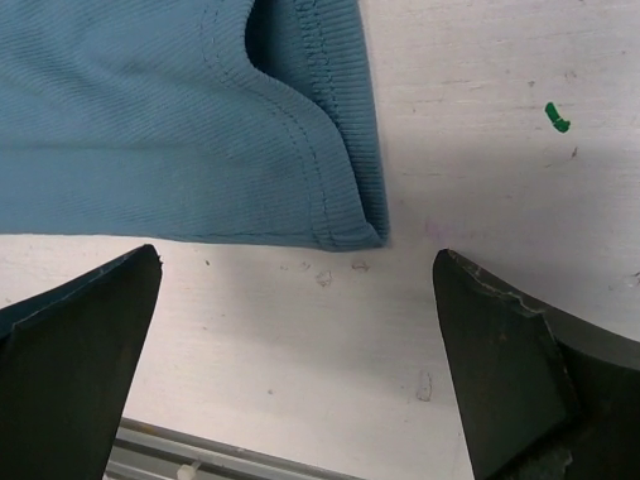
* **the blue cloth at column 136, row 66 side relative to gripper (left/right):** Left
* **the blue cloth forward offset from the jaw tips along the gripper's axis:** 57 mm
